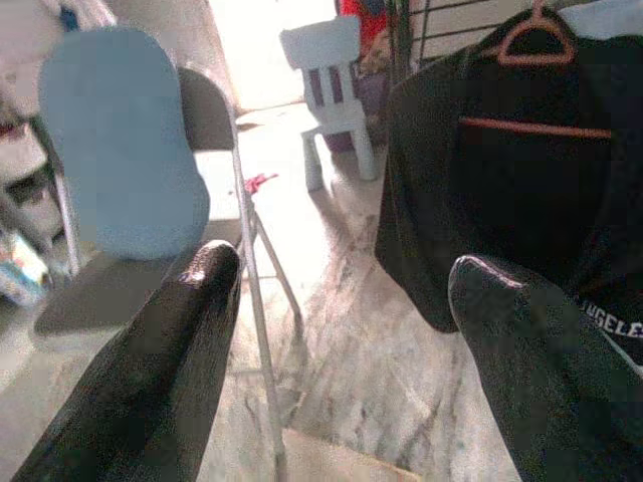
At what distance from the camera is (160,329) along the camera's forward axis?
0.07 meters

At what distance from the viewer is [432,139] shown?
484 millimetres

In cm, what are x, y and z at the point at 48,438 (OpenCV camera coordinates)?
(-3.8, 2.7, 5.6)

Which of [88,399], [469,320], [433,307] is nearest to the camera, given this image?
[88,399]

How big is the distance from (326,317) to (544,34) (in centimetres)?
83.3

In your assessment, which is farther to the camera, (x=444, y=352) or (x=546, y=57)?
(x=444, y=352)

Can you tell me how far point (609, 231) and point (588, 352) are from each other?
1.394ft

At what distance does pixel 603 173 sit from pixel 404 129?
220mm

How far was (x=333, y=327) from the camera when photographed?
1.05m

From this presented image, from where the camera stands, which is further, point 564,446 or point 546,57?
point 546,57

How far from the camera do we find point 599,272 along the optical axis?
0.44 meters

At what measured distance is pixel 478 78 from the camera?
1.402ft

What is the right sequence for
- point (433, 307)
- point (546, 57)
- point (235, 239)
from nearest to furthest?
point (546, 57)
point (433, 307)
point (235, 239)

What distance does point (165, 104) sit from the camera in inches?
29.73

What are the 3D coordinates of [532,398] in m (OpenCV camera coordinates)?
(0.035, 0.026, 0.067)

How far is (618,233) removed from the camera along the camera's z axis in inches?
15.89

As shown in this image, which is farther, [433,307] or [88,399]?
[433,307]

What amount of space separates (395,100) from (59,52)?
697mm

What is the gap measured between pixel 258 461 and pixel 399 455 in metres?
0.28

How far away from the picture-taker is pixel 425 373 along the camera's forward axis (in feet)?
2.96

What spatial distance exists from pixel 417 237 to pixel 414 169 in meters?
0.10

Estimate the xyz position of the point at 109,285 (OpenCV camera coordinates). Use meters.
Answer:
(-0.408, 0.086, 0.773)

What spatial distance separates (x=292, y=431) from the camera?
0.85 m
